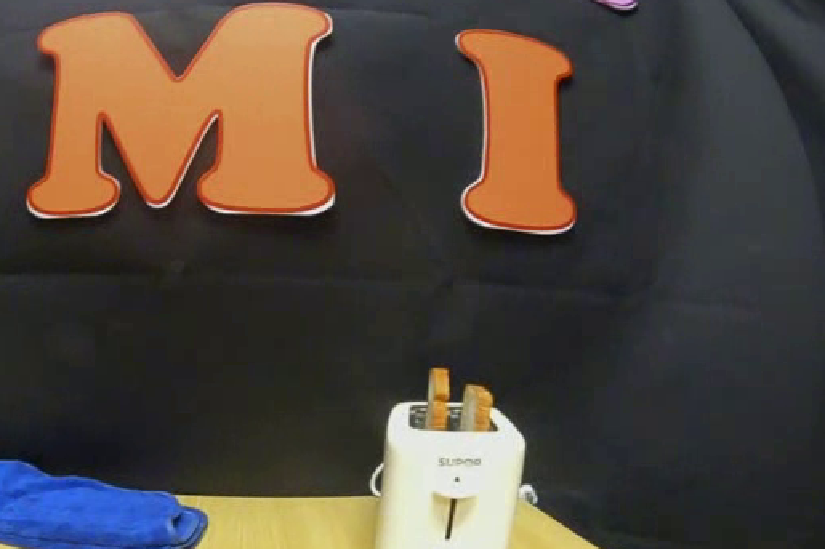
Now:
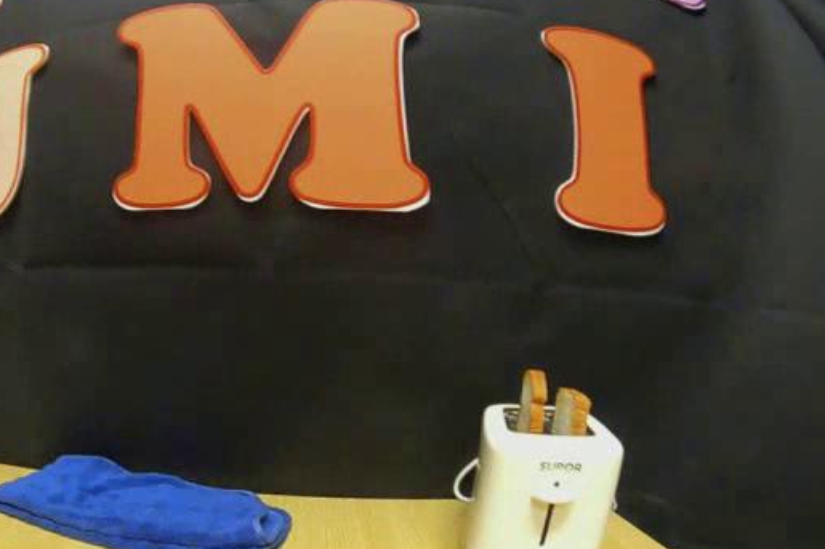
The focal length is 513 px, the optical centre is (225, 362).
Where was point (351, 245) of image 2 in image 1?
[256, 249]
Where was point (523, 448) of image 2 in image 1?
[423, 445]
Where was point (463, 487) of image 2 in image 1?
[377, 484]
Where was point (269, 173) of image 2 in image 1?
[177, 179]
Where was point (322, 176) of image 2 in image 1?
[229, 182]
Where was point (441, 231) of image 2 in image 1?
[347, 233]
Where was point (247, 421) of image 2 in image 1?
[159, 423]
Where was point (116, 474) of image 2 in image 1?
[36, 478]
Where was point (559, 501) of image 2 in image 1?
[461, 496]
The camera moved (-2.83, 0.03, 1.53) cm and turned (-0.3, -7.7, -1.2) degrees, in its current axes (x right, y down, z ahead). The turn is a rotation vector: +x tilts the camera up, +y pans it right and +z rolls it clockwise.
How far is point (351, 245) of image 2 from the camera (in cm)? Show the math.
Same point in image 1: (256, 249)
Lens distortion: too large to triangulate
Depth ≈ 59.7 cm
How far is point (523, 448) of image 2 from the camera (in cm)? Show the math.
Same point in image 1: (423, 445)
Lens distortion: too large to triangulate
Depth ≈ 38.5 cm
